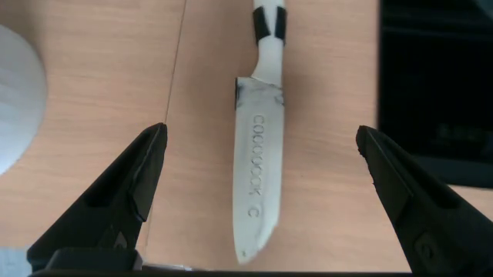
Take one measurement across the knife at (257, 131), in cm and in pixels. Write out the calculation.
Real span ≈ 3.8 cm
Edges: (235, 131), (282, 132)
Span in pixels = √((282 - 235)² + (132 - 131)²) = 47 px
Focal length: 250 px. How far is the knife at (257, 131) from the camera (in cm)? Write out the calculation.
Depth = focal length · real span / span in pixels = 250 · 3.8 / 47 = 20.2 cm
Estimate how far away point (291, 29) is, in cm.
21.9
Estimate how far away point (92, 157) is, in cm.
20.7
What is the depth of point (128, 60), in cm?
21.5
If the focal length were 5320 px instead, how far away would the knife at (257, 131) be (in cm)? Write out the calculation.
Depth = focal length · real span / span in pixels = 5320 · 3.8 / 47 = 430.1 cm
